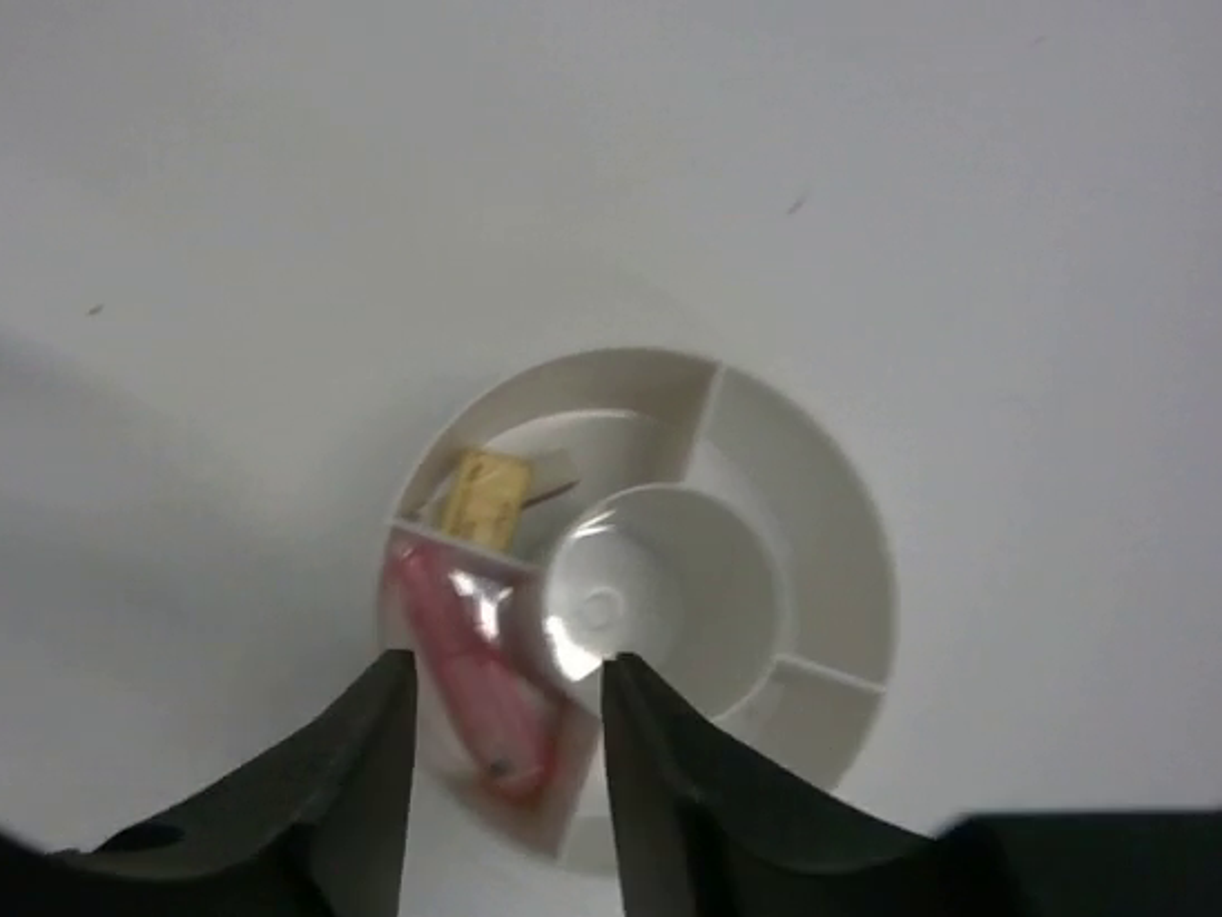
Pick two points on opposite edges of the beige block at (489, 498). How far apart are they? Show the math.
Real size ≈ 2.2 cm
Edge pixels: (451, 485), (520, 510)
Apparent size = √((520 − 451)² + (510 − 485)²) = 73 px
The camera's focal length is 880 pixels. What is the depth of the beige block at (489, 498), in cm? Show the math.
Distance from the camera = focal length × real size ÷ apparent size = 880 × 2.2 ÷ 73 = 26.5 cm
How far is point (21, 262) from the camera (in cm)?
32.0
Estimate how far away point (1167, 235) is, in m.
0.373
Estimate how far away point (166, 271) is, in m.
0.325
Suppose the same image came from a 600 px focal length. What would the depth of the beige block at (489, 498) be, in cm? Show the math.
Distance from the camera = focal length × real size ÷ apparent size = 600 × 2.2 ÷ 73 = 18.1 cm
